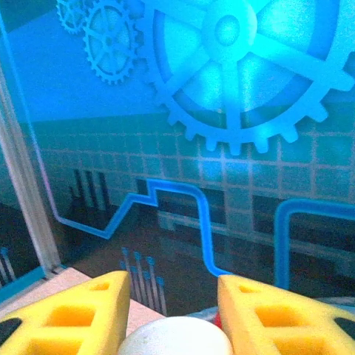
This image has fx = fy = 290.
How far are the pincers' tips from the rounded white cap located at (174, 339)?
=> The straight-line distance between the gripper tips and the rounded white cap located at (174, 339) is 1.8cm.
